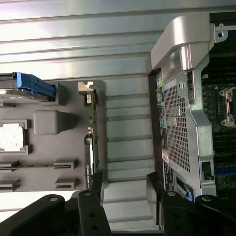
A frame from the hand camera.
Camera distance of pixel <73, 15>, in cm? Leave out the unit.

36.7

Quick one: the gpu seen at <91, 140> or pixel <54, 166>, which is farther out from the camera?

pixel <54, 166>

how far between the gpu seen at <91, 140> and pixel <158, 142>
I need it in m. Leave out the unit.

0.131

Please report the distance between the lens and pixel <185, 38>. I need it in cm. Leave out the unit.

20.6

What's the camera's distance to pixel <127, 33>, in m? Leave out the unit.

0.371

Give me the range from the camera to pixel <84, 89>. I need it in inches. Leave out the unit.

9.6

